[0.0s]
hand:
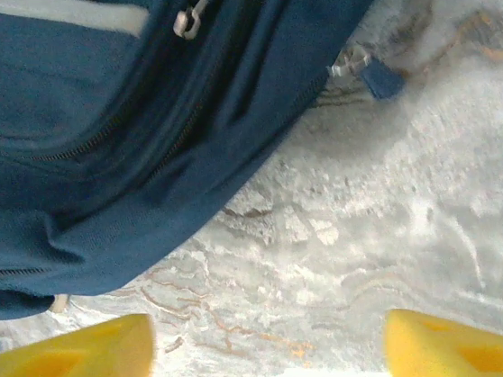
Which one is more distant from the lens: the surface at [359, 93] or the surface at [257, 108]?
the surface at [359, 93]
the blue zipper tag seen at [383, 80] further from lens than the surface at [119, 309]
no
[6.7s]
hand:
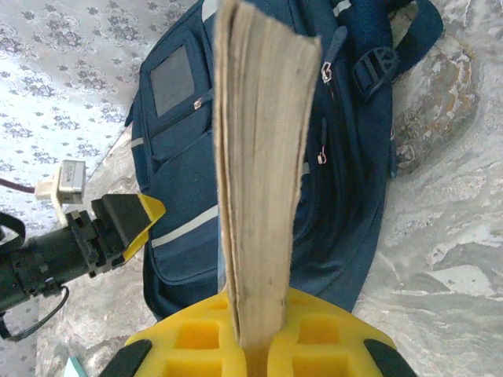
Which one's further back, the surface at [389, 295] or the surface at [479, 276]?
the surface at [389, 295]
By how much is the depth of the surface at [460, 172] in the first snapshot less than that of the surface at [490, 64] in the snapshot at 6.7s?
8.0 centimetres
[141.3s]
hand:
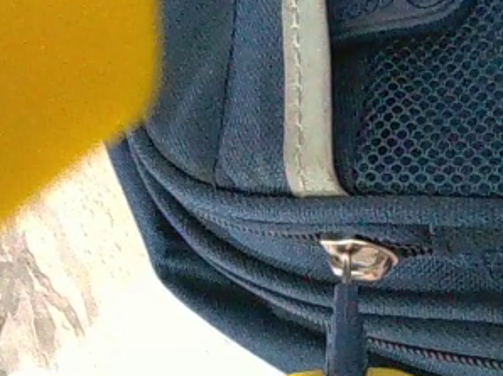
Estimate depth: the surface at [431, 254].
roughly 10.1 centimetres
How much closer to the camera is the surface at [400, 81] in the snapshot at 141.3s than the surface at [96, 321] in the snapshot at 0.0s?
20.5 centimetres
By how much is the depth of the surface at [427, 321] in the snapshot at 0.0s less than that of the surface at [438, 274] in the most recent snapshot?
2.4 centimetres
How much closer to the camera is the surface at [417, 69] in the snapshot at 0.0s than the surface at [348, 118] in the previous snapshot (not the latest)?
11.4 centimetres
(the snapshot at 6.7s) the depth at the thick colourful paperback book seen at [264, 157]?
roughly 5.9 centimetres
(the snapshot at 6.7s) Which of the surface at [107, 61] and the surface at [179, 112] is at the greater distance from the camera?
the surface at [107, 61]
